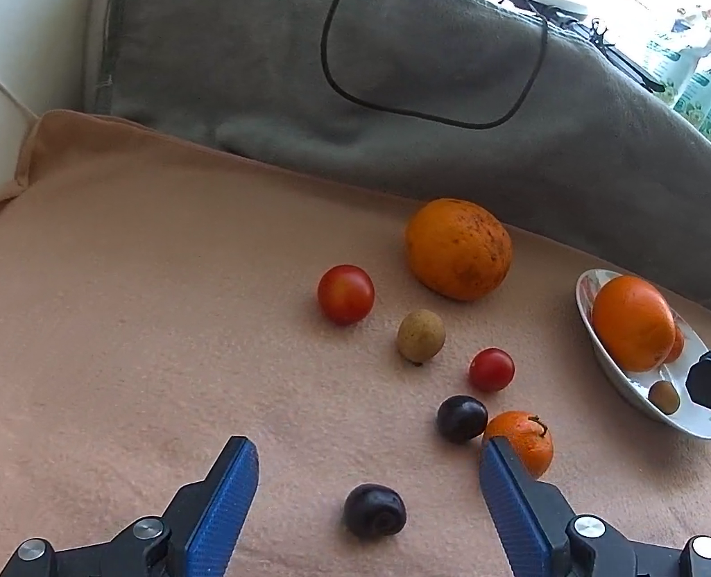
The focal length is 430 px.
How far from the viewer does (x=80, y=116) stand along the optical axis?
25.4 centimetres

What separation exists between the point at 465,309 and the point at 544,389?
7.4 cm

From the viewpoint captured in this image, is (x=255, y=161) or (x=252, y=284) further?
(x=255, y=161)

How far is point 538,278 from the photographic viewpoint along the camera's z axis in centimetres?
33.2

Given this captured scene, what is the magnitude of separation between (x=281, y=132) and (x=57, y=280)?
199mm

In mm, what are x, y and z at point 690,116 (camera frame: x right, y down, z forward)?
(471, -264, 433)

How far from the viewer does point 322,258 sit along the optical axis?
0.274m

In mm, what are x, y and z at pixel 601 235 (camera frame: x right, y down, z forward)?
(239, -57, 366)

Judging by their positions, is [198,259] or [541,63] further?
[541,63]

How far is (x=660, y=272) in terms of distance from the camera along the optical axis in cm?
39.7

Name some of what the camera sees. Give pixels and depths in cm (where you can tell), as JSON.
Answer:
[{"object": "dark plum", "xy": [374, 510], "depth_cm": 14.0}, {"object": "mandarin", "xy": [524, 442]}]

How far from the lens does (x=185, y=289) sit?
22.0 cm

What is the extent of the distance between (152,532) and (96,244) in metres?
0.211

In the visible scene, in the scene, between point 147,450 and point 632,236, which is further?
point 632,236

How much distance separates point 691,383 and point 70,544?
9.64 inches

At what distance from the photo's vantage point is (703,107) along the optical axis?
16.31 inches

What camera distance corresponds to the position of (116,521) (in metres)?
0.120

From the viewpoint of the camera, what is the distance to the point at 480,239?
0.846 ft
